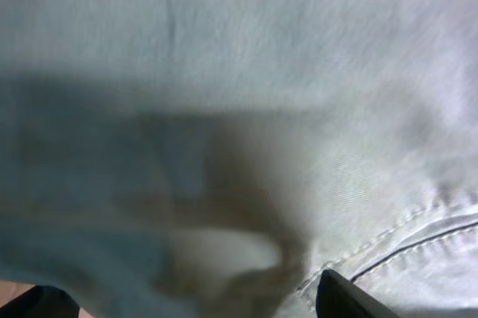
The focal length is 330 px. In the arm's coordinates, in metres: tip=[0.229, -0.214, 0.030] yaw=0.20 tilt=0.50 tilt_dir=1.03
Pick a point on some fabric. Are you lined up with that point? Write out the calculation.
Fabric: at (155, 149)
Spot straight below the gripper: (190, 286)
Error right in the image: about -0.014 m
Error up in the image: about 0.042 m
Image right, in the arm's axes = (cos(yaw), sin(yaw)) = (cos(0.20), sin(0.20)) = (0.980, 0.199)
Image up, in the arm's axes = (-sin(yaw), cos(yaw)) = (-0.199, 0.980)
Move = error right * image right + error up * image up = -0.014 * (0.980, 0.199) + 0.042 * (-0.199, 0.980) = (-0.022, 0.038) m
New position = tip + move = (0.229, -0.214) + (-0.022, 0.038) = (0.207, -0.176) m
Length of the move = sqrt((-0.022)^2 + 0.038^2) = 0.044 m
Lined up (within 0.02 m)? 0.044 >= 0.02, so no
